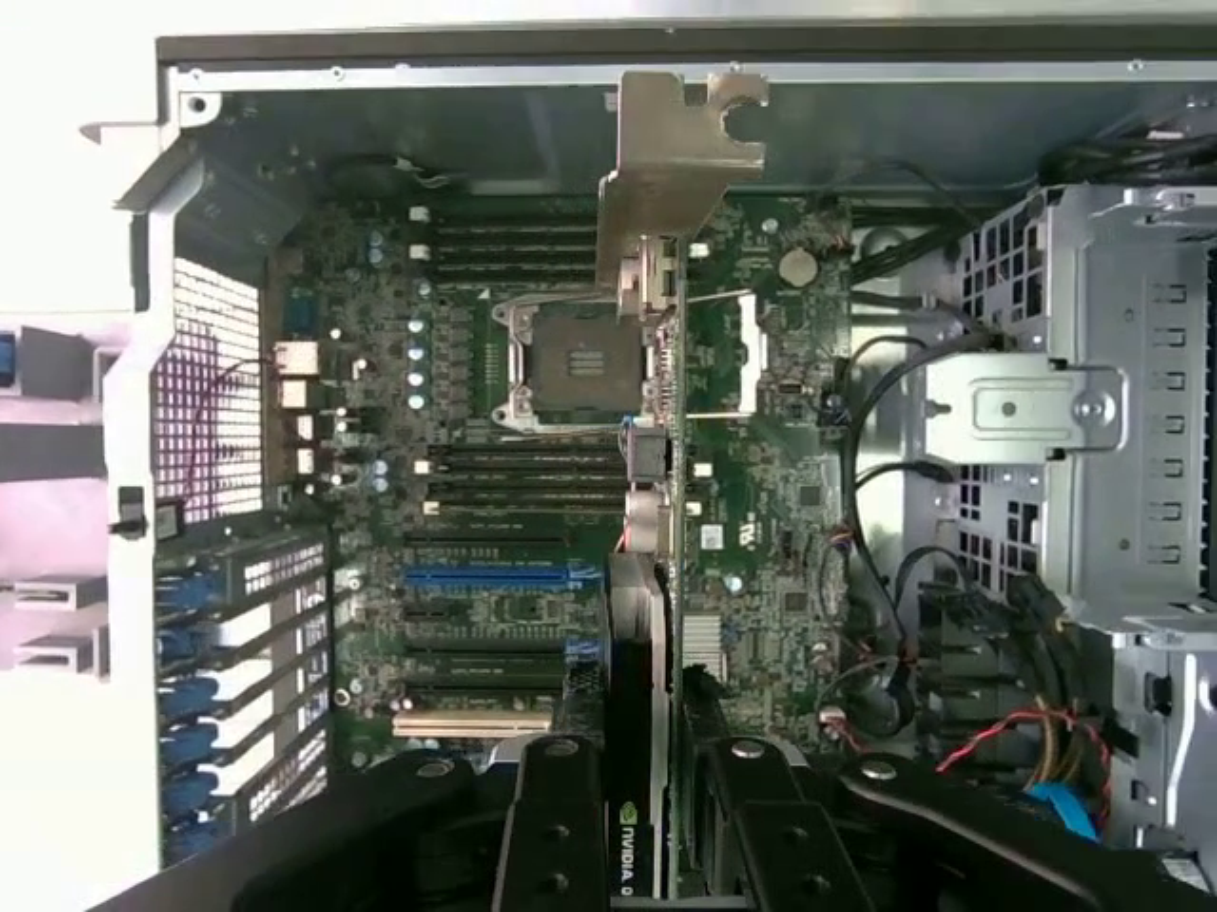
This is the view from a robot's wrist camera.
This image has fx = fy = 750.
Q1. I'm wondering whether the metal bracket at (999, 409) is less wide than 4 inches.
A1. yep

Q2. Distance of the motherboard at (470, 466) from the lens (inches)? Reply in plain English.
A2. The motherboard at (470, 466) has a depth from the camera of 16.1 inches.

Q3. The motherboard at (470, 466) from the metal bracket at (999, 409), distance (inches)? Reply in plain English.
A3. The actual distance between the motherboard at (470, 466) and the metal bracket at (999, 409) is close to 10.3 inches.

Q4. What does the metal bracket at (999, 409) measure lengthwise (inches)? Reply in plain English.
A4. The object referred to as the metal bracket at (999, 409) is roughly 3.4 inches long.

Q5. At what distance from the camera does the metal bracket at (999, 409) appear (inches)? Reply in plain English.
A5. Relative to the camera, the metal bracket at (999, 409) sits at a depth of 12.7 inches.

